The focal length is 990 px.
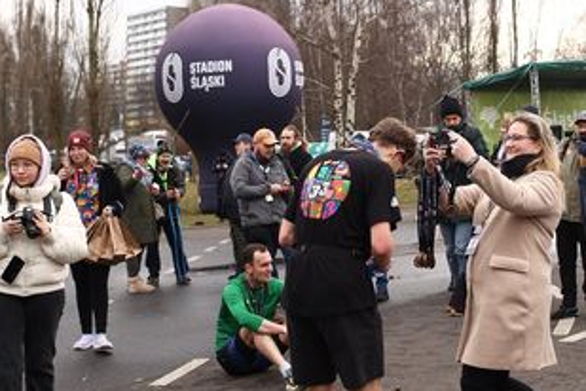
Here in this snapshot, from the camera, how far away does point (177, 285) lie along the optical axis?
42.9 ft

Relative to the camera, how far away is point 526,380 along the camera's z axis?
683 centimetres

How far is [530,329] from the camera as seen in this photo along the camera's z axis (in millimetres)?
4481

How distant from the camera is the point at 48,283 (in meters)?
5.84

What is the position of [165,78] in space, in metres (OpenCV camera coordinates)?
(-2.87, -2.65, 22.63)

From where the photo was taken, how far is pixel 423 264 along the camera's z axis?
5.80 meters

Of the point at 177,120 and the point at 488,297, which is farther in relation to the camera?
the point at 177,120

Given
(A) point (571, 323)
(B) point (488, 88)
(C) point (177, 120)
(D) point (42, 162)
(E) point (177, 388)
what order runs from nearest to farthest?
(D) point (42, 162), (E) point (177, 388), (A) point (571, 323), (C) point (177, 120), (B) point (488, 88)

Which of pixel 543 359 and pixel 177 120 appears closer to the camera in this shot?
pixel 543 359

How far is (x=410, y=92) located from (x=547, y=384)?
135 ft

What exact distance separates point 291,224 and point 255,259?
9.30 feet

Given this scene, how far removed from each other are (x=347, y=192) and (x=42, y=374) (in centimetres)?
262

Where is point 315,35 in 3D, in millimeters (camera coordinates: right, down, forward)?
(874, -6110, 37559)

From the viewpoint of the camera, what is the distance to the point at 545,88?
2916 cm

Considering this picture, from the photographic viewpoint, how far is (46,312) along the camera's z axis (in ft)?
19.3

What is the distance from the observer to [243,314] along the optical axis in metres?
7.33

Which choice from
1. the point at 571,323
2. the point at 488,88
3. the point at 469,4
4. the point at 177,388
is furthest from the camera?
the point at 469,4

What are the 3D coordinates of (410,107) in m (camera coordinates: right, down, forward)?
(5.49, -4.12, 45.82)

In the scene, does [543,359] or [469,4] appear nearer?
[543,359]

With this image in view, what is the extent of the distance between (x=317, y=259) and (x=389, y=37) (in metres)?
37.5

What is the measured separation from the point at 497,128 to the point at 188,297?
1918 cm

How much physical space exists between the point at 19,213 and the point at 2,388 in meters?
0.98

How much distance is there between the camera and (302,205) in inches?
172
